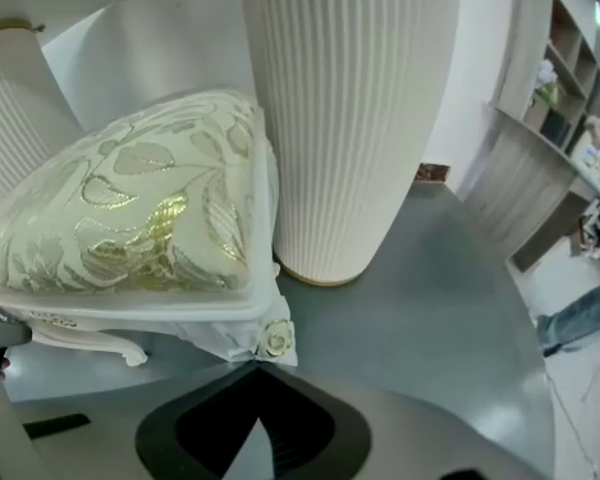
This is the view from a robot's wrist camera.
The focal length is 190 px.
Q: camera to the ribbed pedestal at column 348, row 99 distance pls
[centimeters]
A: 17.8 cm
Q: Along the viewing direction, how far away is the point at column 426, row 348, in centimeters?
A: 41.2 cm
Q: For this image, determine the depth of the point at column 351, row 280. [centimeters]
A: 51.1 cm
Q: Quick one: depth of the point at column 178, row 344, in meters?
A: 0.359 m
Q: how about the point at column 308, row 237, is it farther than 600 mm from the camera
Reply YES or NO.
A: NO
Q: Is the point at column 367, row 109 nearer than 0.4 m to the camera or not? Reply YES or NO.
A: YES
